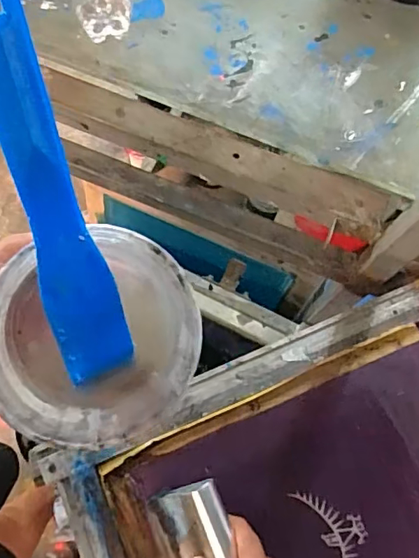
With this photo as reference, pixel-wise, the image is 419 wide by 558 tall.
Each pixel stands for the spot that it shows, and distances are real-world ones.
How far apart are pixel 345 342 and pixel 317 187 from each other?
0.535ft

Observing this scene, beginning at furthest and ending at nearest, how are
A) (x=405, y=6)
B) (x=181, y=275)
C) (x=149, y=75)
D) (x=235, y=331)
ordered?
1. (x=235, y=331)
2. (x=405, y=6)
3. (x=149, y=75)
4. (x=181, y=275)

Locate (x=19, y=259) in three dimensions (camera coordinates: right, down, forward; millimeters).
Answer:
(-110, -12, 298)

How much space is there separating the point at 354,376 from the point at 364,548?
0.539 ft

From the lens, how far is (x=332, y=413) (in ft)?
1.804

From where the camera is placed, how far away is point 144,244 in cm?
31.9

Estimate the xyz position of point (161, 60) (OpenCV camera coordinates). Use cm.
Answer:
(-4.8, -22.0, 50.5)

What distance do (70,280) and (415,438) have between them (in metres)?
0.403

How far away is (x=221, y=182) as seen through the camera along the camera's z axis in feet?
1.817

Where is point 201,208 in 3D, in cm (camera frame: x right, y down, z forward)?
(-1.0, -8.2, 59.3)

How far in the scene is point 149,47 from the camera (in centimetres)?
51.2

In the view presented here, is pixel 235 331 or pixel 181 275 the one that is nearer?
pixel 181 275

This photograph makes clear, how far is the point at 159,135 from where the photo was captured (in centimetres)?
53.4

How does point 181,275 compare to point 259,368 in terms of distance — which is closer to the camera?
point 181,275

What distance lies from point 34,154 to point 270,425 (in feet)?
1.285

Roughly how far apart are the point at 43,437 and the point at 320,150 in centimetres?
34.7

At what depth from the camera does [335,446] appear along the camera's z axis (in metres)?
0.545

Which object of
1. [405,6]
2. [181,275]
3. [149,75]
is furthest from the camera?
[405,6]

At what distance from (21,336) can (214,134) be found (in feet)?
0.961

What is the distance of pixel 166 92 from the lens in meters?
0.493

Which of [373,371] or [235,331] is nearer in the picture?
[373,371]

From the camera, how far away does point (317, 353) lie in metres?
0.538

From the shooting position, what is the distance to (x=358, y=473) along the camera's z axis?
538 mm
